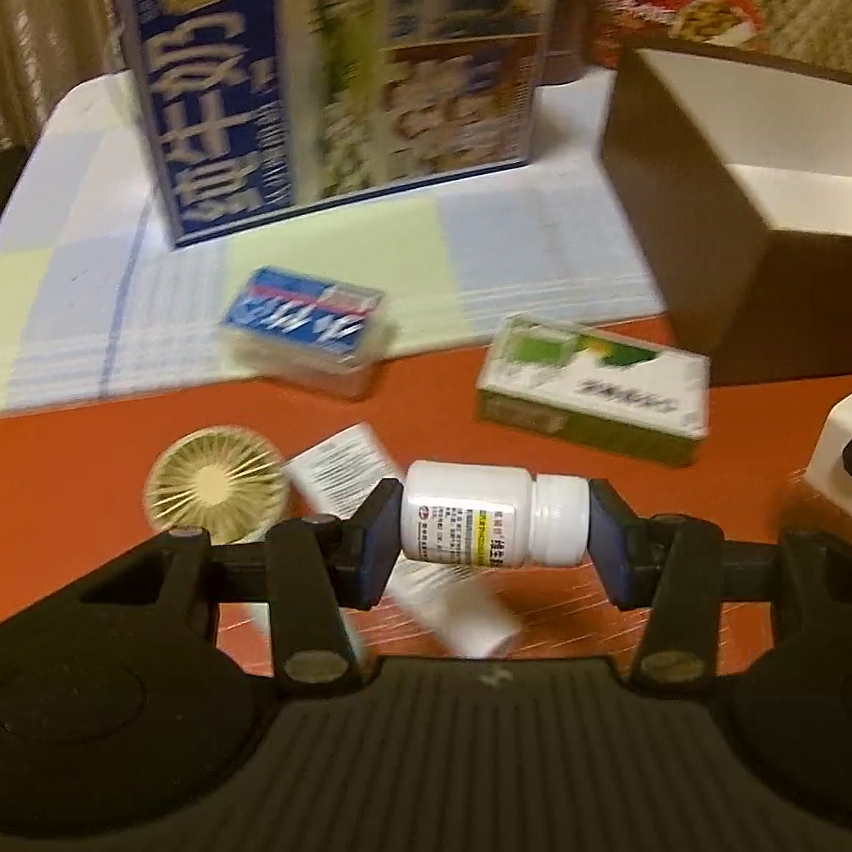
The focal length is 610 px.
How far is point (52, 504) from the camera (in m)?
0.249
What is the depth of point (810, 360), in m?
0.344
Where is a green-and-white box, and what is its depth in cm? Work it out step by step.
Location: (595, 397)
Edges: (485, 360), (708, 416)
Span in the image = √((708 - 485)² + (416 - 360)²) = 230 px
Physical span ≈ 11.8 cm
Depth = focal length × physical span / span in the image = 610 × 11.8 / 230 = 31.3 cm
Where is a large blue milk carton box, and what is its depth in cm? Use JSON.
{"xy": [350, 62], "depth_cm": 33.8}
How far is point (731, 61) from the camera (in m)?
0.433
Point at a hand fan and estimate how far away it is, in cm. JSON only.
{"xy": [215, 487], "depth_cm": 23.8}
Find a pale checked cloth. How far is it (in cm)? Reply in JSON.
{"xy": [105, 283], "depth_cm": 34.6}
